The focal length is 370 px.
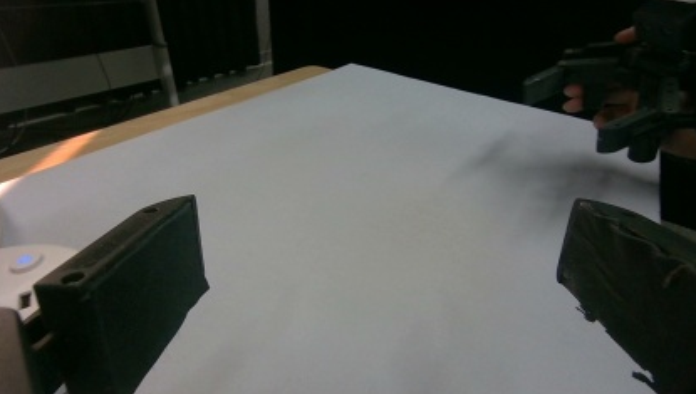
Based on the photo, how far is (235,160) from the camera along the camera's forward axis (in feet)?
1.26

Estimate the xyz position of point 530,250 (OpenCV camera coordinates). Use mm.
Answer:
(147, 43, 294)

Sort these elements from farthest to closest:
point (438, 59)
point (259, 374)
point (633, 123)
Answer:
1. point (438, 59)
2. point (633, 123)
3. point (259, 374)

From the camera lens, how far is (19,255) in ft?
0.71

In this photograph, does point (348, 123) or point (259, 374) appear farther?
point (348, 123)

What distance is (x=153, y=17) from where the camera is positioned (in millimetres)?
1413

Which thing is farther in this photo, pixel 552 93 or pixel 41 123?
pixel 41 123

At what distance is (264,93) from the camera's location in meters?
0.59

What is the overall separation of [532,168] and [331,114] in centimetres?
25.6

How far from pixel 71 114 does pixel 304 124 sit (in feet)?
5.47

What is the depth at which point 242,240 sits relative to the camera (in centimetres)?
28.5

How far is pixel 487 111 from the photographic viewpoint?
1.733 ft

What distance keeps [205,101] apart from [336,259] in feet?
1.29

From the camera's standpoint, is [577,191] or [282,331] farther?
[577,191]

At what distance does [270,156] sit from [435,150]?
7.42 inches

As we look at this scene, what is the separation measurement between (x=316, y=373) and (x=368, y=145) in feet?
0.92

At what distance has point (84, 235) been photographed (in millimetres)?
280

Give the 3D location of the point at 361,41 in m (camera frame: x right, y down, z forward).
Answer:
(0.041, -0.479, 1.114)

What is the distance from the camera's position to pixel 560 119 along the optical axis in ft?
1.70

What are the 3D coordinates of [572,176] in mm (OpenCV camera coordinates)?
(241, -22, 390)

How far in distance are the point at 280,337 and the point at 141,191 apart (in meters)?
0.20

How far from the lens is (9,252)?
220 millimetres

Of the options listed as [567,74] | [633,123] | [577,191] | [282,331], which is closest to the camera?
[282,331]
